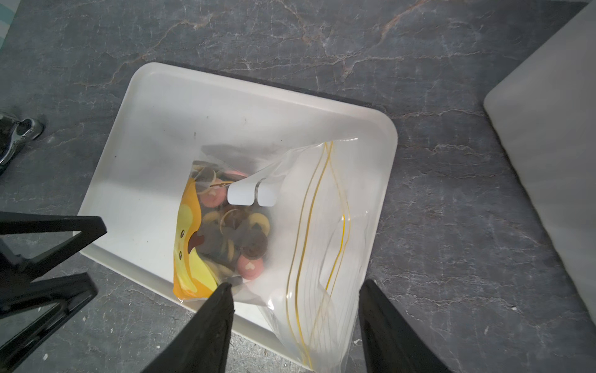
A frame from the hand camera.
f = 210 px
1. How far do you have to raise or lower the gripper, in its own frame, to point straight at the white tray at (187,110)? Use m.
Move the gripper 0.037 meters up.
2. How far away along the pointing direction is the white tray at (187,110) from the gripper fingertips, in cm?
That'd be 24.7 centimeters.
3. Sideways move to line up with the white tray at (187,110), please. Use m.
Best guess: 0.154 meters to the left.
